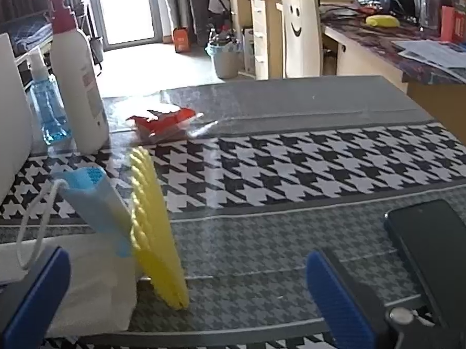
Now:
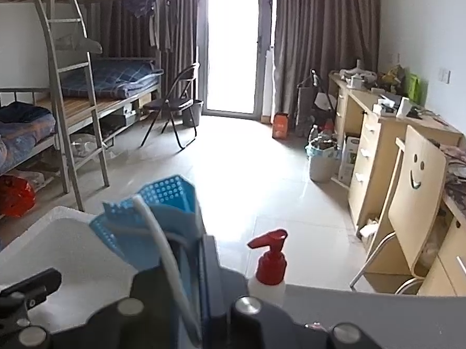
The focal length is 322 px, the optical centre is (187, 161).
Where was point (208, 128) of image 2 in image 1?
[112, 61]
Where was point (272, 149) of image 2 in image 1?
[177, 62]
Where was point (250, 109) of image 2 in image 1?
[150, 34]
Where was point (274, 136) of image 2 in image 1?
[178, 51]
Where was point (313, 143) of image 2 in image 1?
[212, 43]
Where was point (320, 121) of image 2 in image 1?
[218, 25]
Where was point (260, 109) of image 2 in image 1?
[160, 31]
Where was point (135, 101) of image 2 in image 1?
[36, 53]
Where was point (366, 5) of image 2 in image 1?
out of view
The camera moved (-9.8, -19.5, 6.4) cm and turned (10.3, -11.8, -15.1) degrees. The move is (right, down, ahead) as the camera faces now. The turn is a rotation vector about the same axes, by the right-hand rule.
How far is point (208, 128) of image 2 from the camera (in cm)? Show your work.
Match in image 1: (112, 61)
Lens distortion: too large to triangulate
Estimated depth ≈ 323.7 cm
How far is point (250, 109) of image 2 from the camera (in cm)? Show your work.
Match in image 1: (150, 34)
Lens distortion: too large to triangulate
Estimated depth ≈ 351.3 cm
